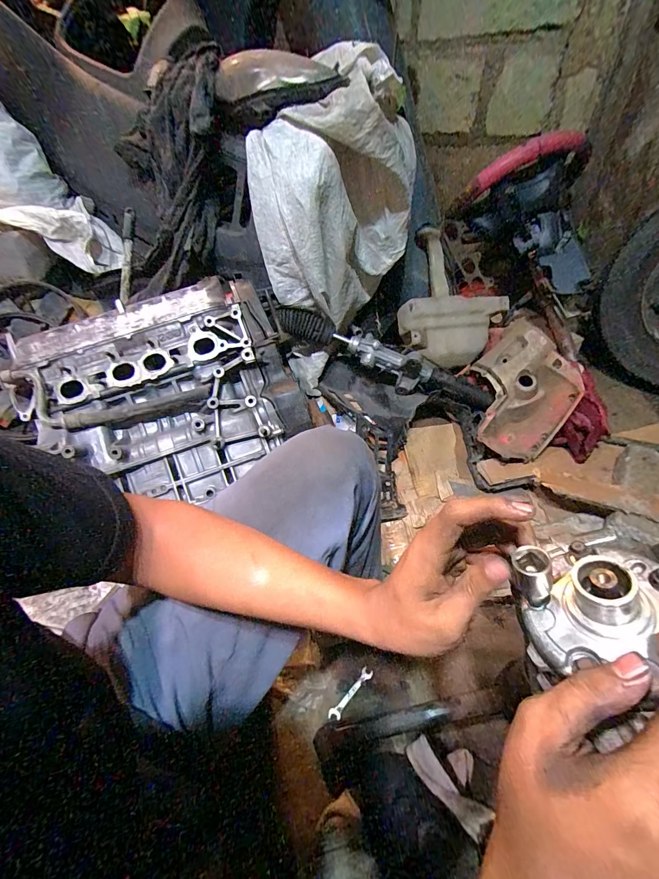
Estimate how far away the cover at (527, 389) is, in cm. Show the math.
Opposite edges: (556, 347), (477, 439)
Real size across the line of sight ≈ 31.5 cm
Size in the image = √((556 − 477)² + (439 − 347)²) = 121 px
Focal length ≈ 360 px
Distance = focal length × real size / size in the image = 360 × 31.5 / 121 = 93.7 cm
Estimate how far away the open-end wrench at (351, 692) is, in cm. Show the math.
Opposite edges: (368, 670), (329, 721)
Real size across the line of sight ≈ 12.1 cm
Size in the image = √((368 − 329)² + (721 − 670)²) = 64 px
Distance = focal length × real size / size in the image = 360 × 12.1 / 64 = 68.1 cm
